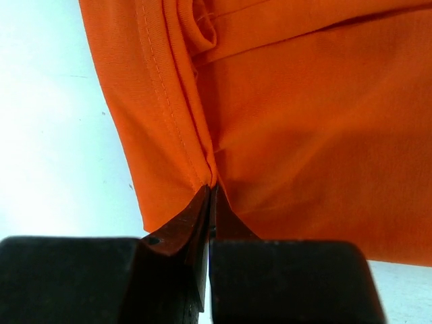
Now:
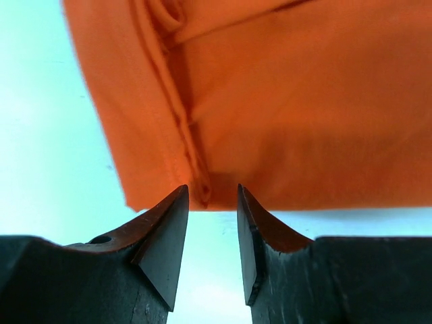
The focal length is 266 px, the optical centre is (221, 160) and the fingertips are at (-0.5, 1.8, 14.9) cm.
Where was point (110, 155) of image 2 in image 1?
[130, 174]
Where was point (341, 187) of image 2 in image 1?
[392, 238]
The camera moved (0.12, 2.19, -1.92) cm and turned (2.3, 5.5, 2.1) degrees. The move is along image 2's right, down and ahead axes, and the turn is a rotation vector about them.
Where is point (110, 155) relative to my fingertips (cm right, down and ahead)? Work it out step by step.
In image 1: (130, 174)
Lens distortion: small
Corrected for the turn = (130, 174) rotated by (-2.3, -5.5, -2.1) degrees = (101, 189)
Shift in y = 189 - 155 = 34 px
Pixels from centre = 189 - 160 = 29 px
Depth = (focal length * move down - pixels from centre * move ahead) / shift = (266 * 2.19 - 29 * (-1.92)) / 34 = (582.54 - (-55.68)) / 34 = 638.22 / 34 = 18.8 cm
Right of the camera = (x - centre x) * depth / focal length = (110 - 221) * 18.8 / 266 = -7.8 cm
Down from the camera = (y - centre y) * depth / focal length = (155 - 160) * 18.8 / 266 = -0.4 cm
Offset = (right, down, depth) - fingertips = (-7.8, -0.4, 18.8) - (-0.5, 1.8, 14.9) = (-7.3, -2.2, 3.9) cm
Between the fingers? no
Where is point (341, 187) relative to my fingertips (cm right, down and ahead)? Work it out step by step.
In image 1: (392, 238)
Lens distortion: small
Corrected for the turn = (392, 238) rotated by (-2.3, -5.5, -2.1) degrees = (362, 239)
Shift in y = 239 - 187 = 52 px
Pixels from centre = 239 - 160 = 79 px
Depth = (focal length * move down - pixels from centre * move ahead) / shift = (266 * 2.19 - 79 * (-1.92)) / 52 = (582.54 - (-151.68)) / 52 = 734.22 / 52 = 14.1 cm
Right of the camera = (x - centre x) * depth / focal length = (341 - 221) * 14.1 / 266 = 6.4 cm
Down from the camera = (y - centre y) * depth / focal length = (187 - 160) * 14.1 / 266 = 1.4 cm
Offset = (right, down, depth) - fingertips = (6.4, 1.4, 14.1) - (-0.5, 1.8, 14.9) = (6.9, -0.4, -0.8) cm
Between the fingers? no
